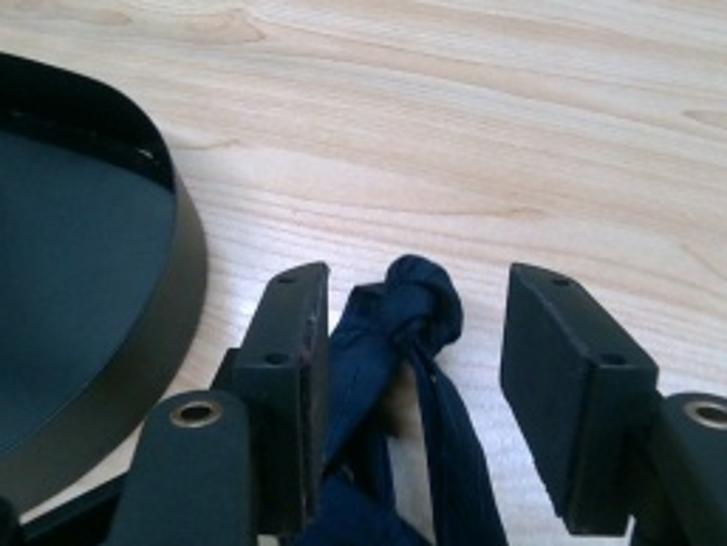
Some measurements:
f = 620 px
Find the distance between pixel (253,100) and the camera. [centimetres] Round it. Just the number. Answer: 25
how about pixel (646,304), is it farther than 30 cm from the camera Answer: No
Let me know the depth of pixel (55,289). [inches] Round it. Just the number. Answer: 8
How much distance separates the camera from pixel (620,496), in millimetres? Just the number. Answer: 75
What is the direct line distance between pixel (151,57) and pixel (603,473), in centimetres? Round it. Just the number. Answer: 25
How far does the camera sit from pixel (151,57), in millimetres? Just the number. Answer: 266
